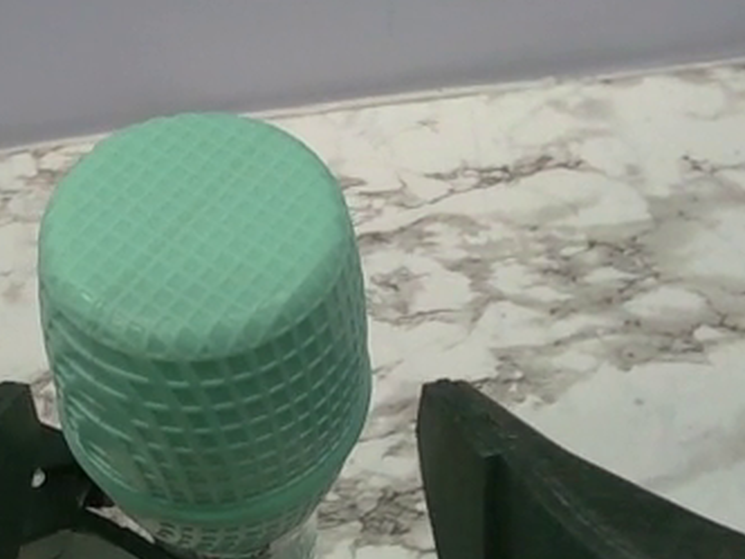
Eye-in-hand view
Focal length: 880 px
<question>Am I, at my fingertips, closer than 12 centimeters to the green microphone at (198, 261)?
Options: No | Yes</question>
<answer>Yes</answer>
